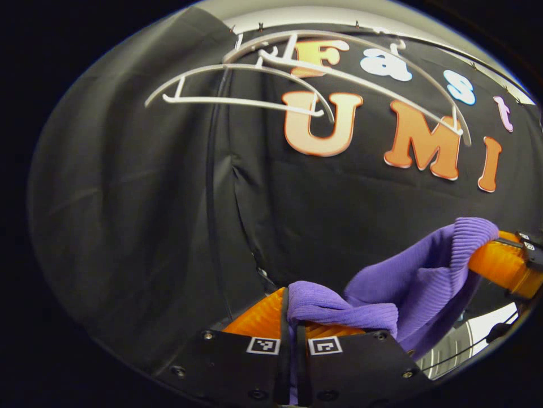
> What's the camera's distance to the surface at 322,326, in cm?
Estimated at 7.4 cm.
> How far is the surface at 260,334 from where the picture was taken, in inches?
About 2.8 in from the camera.
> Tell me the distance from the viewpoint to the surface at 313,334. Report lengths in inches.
Close to 2.8 in.
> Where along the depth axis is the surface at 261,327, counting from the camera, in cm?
Looks like 7.8 cm.
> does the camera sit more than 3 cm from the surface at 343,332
yes
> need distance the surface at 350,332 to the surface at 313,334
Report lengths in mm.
It's about 20 mm.
